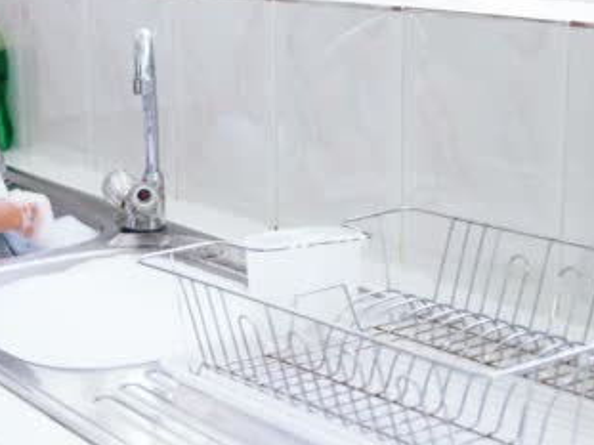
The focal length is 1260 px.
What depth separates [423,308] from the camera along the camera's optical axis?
1.23 m

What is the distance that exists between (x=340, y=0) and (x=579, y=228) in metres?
0.40

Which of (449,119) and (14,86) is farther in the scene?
(14,86)

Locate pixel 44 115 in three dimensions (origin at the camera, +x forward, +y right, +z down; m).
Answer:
(2.05, -0.41, -0.18)

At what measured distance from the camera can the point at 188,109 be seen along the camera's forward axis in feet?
5.58

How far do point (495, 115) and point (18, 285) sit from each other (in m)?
0.60

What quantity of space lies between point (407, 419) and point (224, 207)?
737 millimetres

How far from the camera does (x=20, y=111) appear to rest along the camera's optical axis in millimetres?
2119

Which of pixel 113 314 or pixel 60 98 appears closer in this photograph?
pixel 113 314

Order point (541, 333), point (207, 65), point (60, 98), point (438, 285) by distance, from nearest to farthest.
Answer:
point (541, 333) → point (438, 285) → point (207, 65) → point (60, 98)

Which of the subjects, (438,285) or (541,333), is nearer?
(541,333)

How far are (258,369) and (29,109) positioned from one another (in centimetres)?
112

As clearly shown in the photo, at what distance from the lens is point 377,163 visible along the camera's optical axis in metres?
1.41

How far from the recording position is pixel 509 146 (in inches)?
49.4

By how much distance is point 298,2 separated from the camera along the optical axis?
1.48 m

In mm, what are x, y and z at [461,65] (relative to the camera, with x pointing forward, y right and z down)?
(1288, 165, -158)

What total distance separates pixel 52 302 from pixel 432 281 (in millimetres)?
445

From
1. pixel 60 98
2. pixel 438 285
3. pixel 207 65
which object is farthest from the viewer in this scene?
pixel 60 98

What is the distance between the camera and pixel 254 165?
1.60 metres

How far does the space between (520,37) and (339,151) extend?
0.98 ft

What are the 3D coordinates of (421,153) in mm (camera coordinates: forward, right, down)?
(1351, 131, -73)

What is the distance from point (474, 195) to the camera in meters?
1.30

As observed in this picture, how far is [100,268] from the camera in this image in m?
1.55
